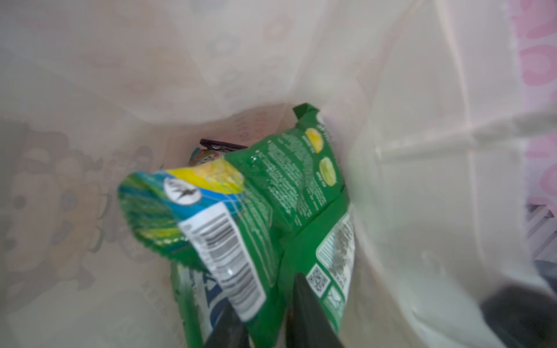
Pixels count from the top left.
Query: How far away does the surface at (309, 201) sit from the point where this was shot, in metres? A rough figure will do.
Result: Close to 0.13 metres.
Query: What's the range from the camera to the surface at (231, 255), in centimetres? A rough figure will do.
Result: I'd estimate 8 centimetres.
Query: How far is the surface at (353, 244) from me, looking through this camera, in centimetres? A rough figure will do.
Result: The camera is 15 centimetres from the surface at (353, 244).
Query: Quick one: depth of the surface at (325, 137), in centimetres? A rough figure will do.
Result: 14 centimetres, roughly.
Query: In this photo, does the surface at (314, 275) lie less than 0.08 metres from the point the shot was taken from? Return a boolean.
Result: false
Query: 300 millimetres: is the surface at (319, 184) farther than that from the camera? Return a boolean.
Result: false
